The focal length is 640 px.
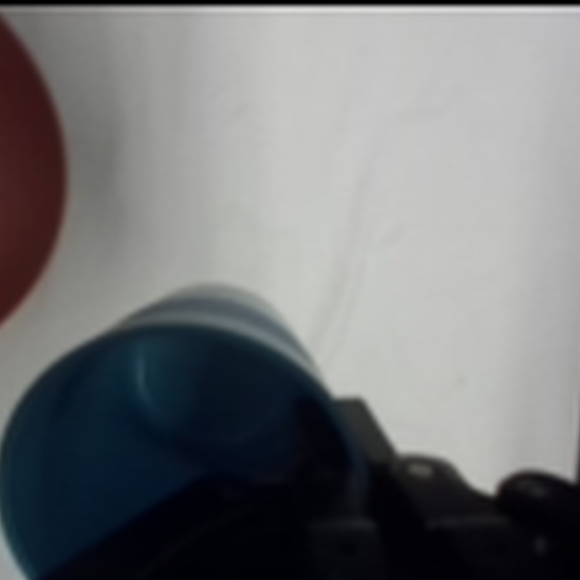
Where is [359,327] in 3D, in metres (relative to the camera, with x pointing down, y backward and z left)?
(0.027, -0.468, -0.048)

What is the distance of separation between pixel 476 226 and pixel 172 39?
26.6 cm

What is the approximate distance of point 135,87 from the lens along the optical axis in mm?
362

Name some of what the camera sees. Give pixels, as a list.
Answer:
- blue cup (146,444)

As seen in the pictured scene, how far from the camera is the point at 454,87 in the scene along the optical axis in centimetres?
48.4

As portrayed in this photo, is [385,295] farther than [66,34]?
Yes

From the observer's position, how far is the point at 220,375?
0.20m

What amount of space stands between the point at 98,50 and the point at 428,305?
291mm

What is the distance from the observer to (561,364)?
0.59 meters

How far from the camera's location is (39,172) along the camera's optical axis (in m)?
0.30

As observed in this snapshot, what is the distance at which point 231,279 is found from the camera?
1.337ft

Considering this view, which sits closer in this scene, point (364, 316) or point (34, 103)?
point (34, 103)

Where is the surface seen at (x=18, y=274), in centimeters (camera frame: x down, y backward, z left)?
(-0.8, -29.3, 12.8)

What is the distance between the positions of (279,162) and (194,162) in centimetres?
5.9

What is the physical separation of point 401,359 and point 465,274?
0.08 m

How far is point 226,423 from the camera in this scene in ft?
0.66

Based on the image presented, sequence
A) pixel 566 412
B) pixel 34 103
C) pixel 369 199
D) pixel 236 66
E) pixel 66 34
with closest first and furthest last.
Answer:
1. pixel 34 103
2. pixel 66 34
3. pixel 236 66
4. pixel 369 199
5. pixel 566 412

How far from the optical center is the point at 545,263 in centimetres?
55.6
